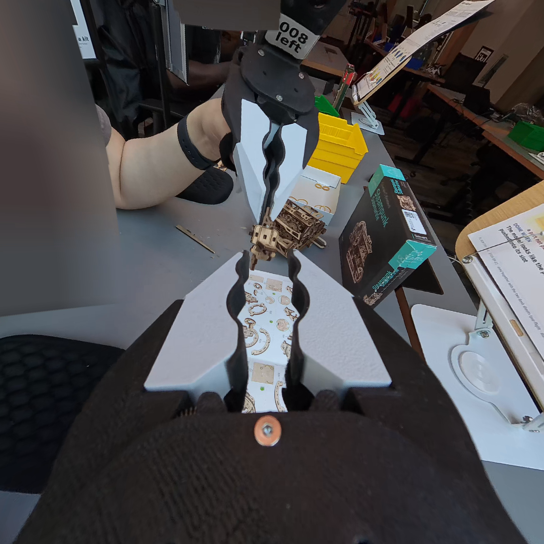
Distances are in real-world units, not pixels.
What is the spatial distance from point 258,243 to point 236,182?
0.451m

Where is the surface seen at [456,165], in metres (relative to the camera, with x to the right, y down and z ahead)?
(2.596, -1.500, 3.210)

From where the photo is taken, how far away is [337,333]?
0.079 m

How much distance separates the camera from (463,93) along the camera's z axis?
11.951 ft

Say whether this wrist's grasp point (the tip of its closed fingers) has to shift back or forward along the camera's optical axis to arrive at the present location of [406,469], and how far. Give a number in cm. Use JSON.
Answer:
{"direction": "back", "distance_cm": 10.9}

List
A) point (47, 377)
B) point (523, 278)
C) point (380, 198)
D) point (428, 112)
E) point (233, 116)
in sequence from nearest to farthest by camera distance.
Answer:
point (233, 116)
point (47, 377)
point (523, 278)
point (380, 198)
point (428, 112)

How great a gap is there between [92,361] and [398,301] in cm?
47.8

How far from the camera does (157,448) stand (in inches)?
1.87

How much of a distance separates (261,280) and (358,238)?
183 millimetres

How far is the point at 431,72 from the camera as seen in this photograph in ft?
10.812

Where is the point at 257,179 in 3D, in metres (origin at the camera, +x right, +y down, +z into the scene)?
(-0.012, -0.072, 0.177)

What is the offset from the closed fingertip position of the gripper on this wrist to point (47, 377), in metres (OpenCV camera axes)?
(-0.233, 0.124, 0.086)

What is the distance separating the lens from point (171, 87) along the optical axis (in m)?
0.928

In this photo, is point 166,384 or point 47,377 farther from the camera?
point 47,377

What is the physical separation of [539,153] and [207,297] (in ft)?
7.839

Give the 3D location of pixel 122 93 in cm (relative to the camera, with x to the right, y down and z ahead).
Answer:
(-67.7, -81.2, 103.6)

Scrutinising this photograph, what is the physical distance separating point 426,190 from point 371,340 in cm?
308.7

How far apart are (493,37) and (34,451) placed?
872.0 centimetres

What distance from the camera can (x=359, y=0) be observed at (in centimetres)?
476.7

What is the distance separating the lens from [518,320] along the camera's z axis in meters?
0.255

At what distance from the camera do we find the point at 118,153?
0.348 m

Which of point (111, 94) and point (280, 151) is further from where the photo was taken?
point (111, 94)

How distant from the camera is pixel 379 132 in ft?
3.575

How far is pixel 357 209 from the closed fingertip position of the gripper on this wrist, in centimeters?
34.1

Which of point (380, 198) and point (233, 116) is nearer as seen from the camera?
point (233, 116)

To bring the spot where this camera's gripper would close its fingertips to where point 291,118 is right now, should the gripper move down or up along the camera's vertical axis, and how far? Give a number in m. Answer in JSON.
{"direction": "up", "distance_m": 0.124}

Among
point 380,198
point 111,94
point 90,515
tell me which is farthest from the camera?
point 111,94
